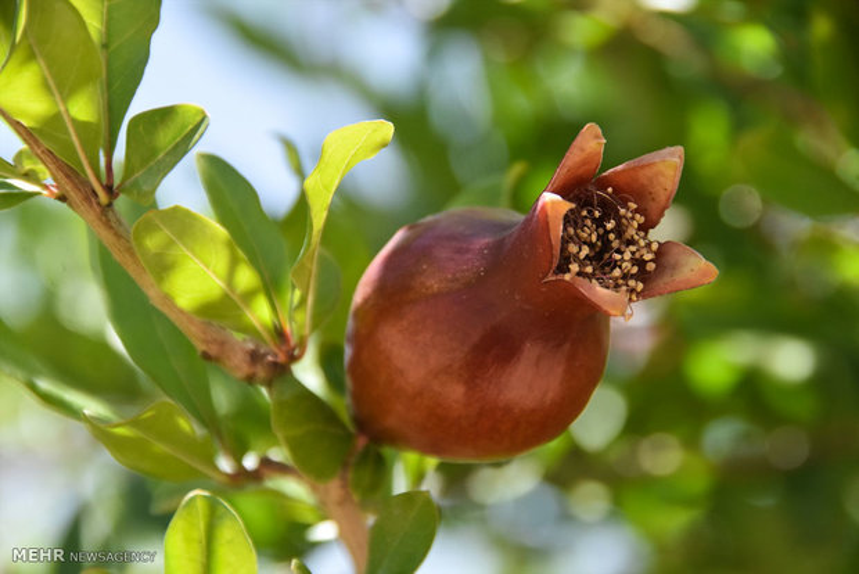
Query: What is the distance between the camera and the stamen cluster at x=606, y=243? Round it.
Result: About 13 in.
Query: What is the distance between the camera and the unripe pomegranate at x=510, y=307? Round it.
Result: About 12 in.
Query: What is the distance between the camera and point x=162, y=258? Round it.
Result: About 12 in.
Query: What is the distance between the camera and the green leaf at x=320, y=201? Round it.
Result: About 12 in.
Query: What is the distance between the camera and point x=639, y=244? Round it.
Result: About 12 in.
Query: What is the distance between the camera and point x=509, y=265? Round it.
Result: About 12 in.
